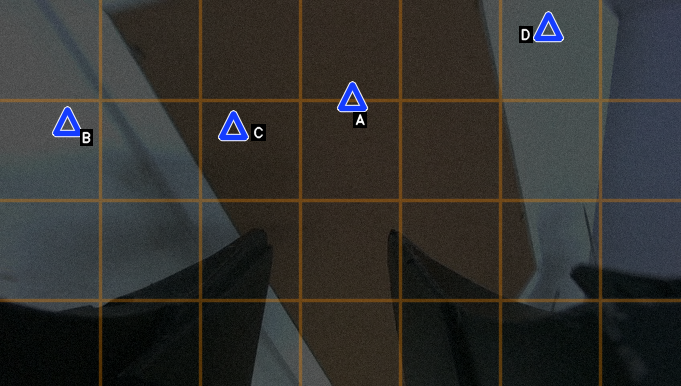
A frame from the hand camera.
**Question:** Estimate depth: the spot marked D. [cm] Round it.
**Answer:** approx. 47 centimeters

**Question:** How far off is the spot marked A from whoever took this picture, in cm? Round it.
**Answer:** approx. 25 centimeters

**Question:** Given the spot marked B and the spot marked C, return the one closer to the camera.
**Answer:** the spot marked B

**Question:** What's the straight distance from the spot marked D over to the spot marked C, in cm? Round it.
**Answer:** approx. 48 centimeters

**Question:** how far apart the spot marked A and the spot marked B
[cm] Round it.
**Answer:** approx. 17 centimeters

